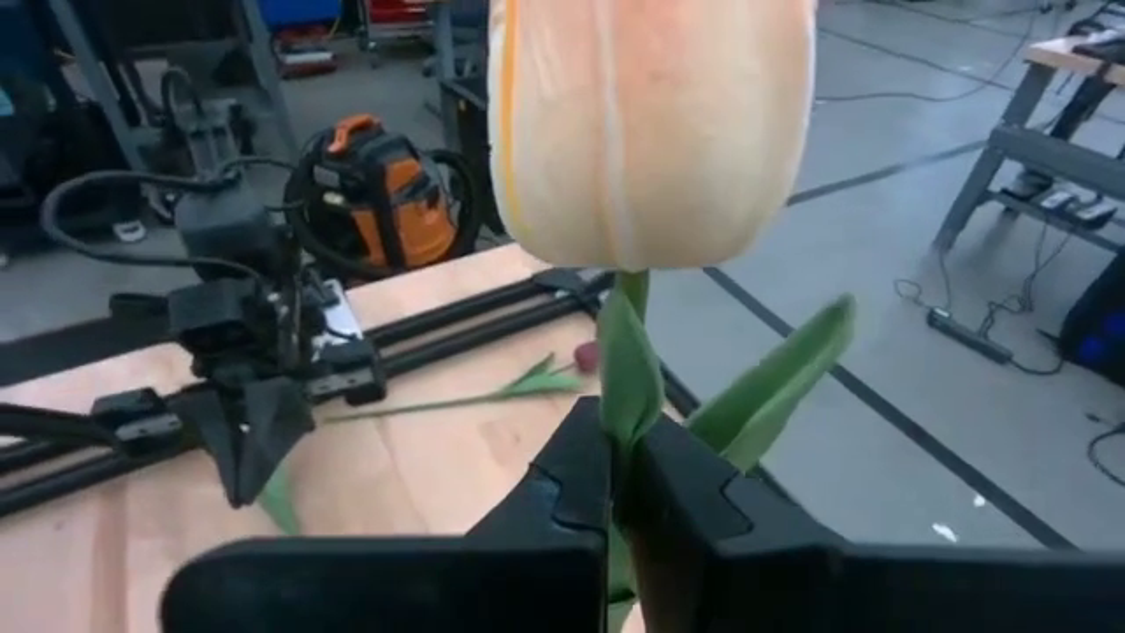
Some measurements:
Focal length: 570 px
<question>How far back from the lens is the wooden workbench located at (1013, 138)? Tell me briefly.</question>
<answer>The depth of the wooden workbench located at (1013, 138) is 84.7 in.</answer>
